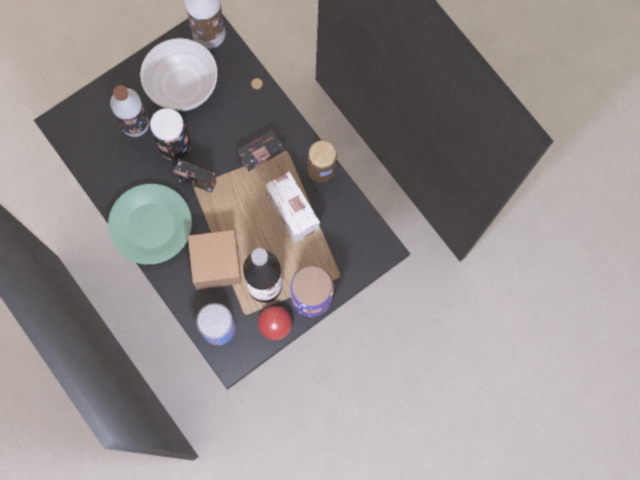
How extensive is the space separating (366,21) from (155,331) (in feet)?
3.934

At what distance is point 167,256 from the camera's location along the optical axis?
6.989 feet

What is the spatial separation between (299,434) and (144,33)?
1431 mm

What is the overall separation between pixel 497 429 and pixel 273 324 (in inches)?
48.18

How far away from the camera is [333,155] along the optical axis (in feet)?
6.844

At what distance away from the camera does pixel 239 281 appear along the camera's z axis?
6.923 ft

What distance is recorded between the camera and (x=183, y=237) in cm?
214.3

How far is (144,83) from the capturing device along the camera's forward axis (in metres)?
2.189

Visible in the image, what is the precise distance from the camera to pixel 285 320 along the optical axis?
2061 mm

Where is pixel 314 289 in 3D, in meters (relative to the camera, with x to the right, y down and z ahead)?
(-0.011, 0.101, 1.997)

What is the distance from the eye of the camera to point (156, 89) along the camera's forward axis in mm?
2224

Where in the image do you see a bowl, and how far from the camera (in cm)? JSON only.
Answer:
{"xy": [179, 74], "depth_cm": 224.6}

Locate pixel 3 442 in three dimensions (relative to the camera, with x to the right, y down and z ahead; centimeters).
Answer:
(-96.4, 61.7, 297.1)

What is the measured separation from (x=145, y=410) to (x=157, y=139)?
0.722m

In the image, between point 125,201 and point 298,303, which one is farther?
point 125,201

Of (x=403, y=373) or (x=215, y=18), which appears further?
(x=403, y=373)

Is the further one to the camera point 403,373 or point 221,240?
point 403,373

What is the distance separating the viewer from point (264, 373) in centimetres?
303.5
